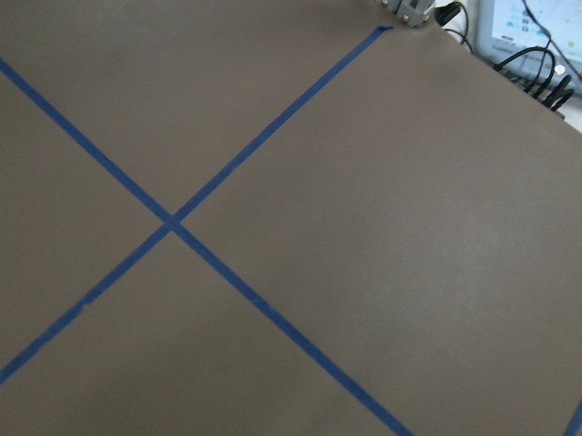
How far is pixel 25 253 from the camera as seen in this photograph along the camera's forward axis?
37.1 cm

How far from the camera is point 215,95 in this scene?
451mm

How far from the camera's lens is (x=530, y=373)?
0.387 metres

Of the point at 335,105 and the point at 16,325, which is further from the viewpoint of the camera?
the point at 335,105

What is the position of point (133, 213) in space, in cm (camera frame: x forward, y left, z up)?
(39.6, 14.9, 0.3)

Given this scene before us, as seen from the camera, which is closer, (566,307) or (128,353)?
(128,353)

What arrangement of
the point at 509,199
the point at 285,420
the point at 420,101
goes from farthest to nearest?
the point at 420,101
the point at 509,199
the point at 285,420

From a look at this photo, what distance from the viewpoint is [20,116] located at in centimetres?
41.6

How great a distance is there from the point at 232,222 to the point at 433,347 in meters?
0.220

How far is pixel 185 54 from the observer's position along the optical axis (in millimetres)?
465

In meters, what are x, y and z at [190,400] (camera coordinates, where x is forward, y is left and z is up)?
(0.346, 0.084, -0.151)

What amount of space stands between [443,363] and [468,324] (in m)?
0.046

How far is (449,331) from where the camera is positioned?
392 millimetres

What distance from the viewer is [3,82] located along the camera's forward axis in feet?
1.401

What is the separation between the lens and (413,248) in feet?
1.369

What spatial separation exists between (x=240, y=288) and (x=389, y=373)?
0.153m

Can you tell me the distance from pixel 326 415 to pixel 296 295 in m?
0.104

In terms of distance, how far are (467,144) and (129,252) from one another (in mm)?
372

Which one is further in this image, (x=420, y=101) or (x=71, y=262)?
(x=420, y=101)

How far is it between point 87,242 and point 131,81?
179 mm

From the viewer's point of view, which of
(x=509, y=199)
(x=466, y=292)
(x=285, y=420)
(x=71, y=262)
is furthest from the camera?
(x=509, y=199)

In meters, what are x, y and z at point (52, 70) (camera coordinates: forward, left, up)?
(0.438, 0.251, 0.153)

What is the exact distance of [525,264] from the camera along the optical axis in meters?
0.425
